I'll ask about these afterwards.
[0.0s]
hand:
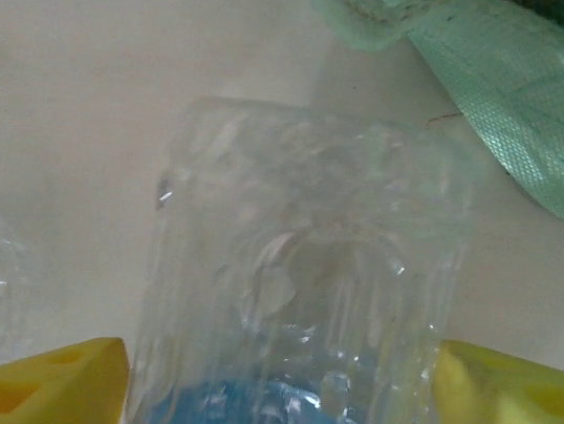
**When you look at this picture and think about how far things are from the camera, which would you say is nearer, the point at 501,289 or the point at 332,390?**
The point at 332,390.

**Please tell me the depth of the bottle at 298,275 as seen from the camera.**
10.4 centimetres.

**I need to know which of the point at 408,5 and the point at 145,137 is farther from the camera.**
The point at 145,137.

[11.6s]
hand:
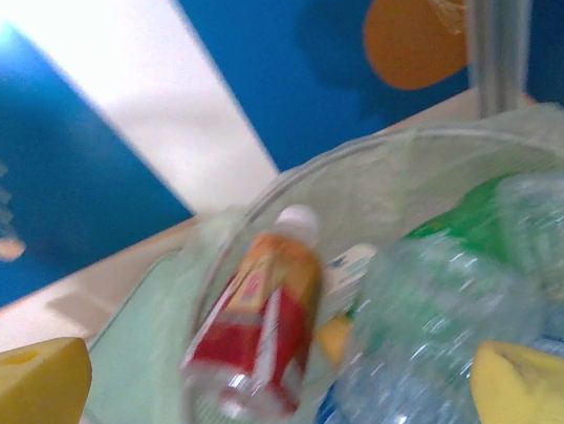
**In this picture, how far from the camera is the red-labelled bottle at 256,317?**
21.0 centimetres.

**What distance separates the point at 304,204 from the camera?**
30.9 centimetres.

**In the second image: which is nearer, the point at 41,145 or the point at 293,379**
The point at 293,379.

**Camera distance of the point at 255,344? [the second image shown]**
19.8 centimetres.

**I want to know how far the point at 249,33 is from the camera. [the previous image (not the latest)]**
11.6 centimetres.

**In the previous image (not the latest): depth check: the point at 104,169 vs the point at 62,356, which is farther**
The point at 104,169.

